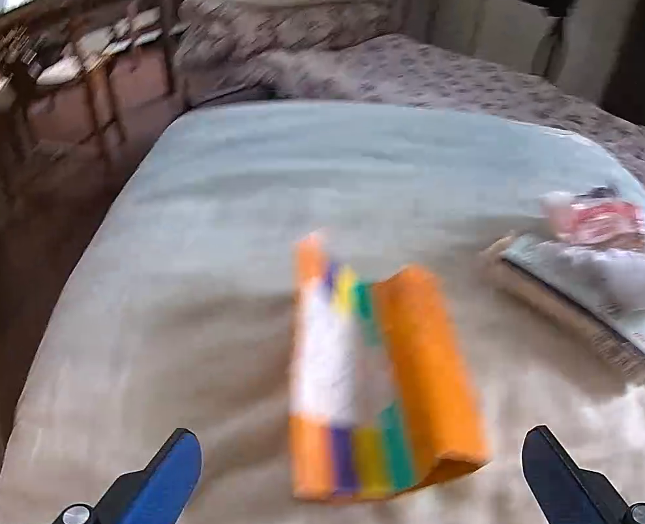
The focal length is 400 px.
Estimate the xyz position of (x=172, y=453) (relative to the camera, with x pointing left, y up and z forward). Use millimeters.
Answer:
(39, -46, 88)

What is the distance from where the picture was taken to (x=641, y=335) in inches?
5.90

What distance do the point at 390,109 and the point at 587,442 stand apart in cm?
31.9

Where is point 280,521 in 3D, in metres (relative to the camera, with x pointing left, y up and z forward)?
(0.016, -0.087, 0.115)

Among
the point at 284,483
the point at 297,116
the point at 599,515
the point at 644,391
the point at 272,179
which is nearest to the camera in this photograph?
the point at 599,515

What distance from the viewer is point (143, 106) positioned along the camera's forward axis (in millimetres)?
1770

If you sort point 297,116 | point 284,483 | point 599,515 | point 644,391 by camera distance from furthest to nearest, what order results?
point 297,116, point 644,391, point 284,483, point 599,515

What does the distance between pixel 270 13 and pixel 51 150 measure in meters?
1.002

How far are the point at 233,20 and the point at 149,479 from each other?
4.455 feet

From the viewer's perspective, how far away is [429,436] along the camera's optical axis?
0.120m

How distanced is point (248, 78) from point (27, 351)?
1.002m

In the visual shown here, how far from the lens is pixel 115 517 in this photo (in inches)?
2.45

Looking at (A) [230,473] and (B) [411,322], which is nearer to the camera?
(A) [230,473]

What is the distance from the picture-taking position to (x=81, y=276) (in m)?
0.210

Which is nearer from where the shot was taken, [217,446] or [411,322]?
[217,446]

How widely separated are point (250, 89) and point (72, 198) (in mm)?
723

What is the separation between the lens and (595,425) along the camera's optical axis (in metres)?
0.136

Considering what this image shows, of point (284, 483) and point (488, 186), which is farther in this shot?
point (488, 186)

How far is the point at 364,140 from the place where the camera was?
12.26 inches

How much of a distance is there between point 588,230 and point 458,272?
0.298 feet

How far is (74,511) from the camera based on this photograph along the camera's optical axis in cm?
6.1

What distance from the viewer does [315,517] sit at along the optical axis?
117 mm

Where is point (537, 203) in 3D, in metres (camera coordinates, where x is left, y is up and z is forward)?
(-0.154, 0.046, 0.260)
